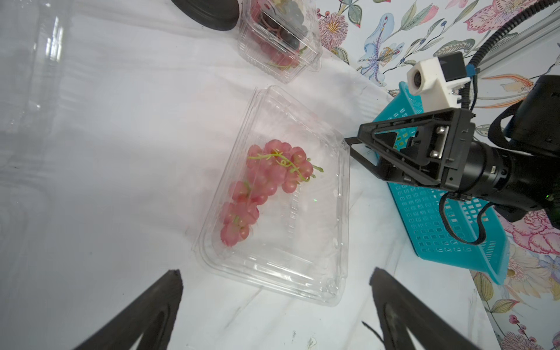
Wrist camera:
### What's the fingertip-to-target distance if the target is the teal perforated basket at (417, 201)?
0.379 m

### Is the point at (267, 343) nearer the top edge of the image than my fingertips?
no

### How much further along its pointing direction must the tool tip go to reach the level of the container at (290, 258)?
0.095 m

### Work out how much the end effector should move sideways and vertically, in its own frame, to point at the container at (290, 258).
0.015 m right / 0.096 m down

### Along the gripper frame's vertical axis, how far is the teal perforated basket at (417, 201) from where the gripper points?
0.127 m down

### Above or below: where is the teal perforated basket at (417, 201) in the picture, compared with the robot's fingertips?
above

